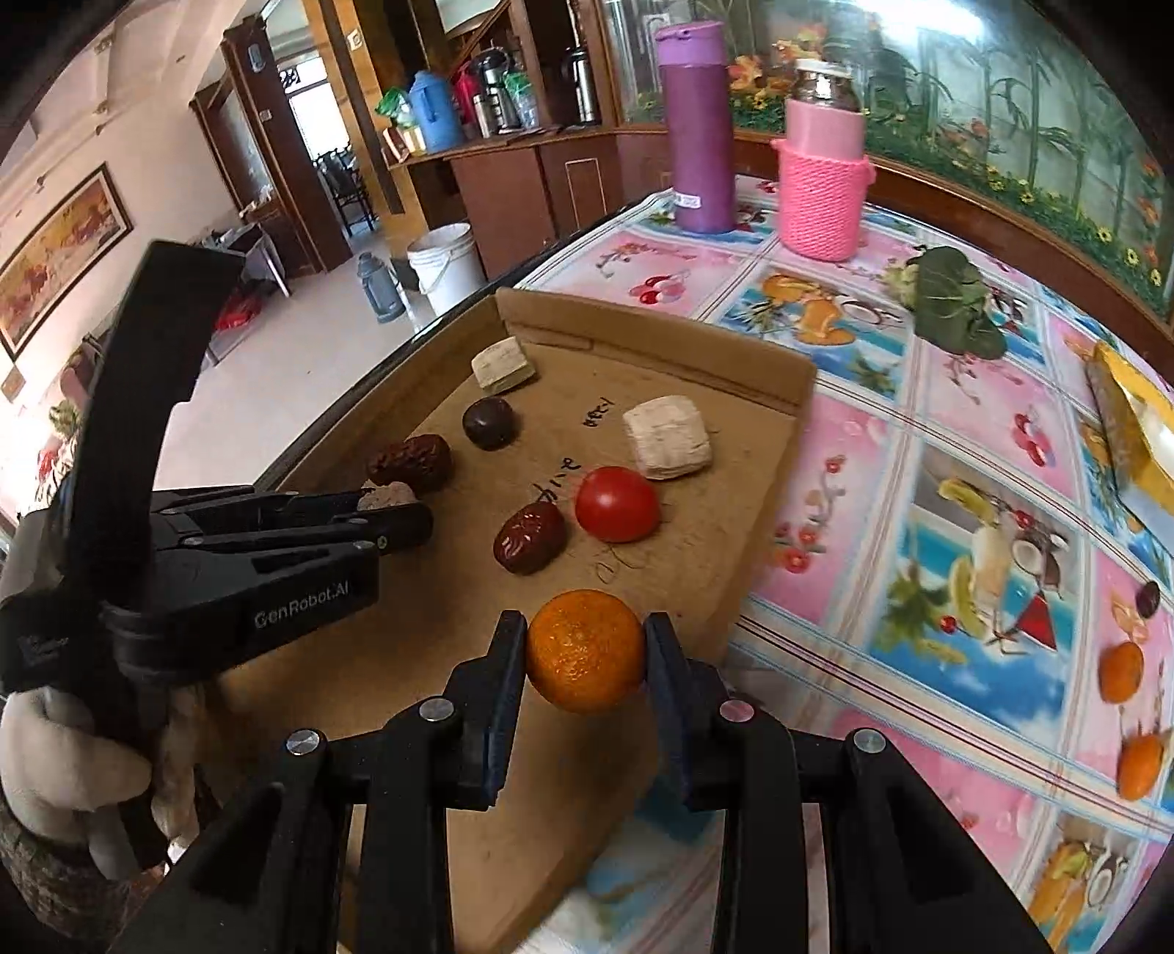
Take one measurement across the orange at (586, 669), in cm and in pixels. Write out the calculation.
True size: about 3.3 cm
Edge pixels: (586, 588), (586, 715)
Size in the image = 715 - 588 = 127 px
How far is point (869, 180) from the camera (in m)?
0.241
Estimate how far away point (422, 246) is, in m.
1.654
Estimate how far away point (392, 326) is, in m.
1.930
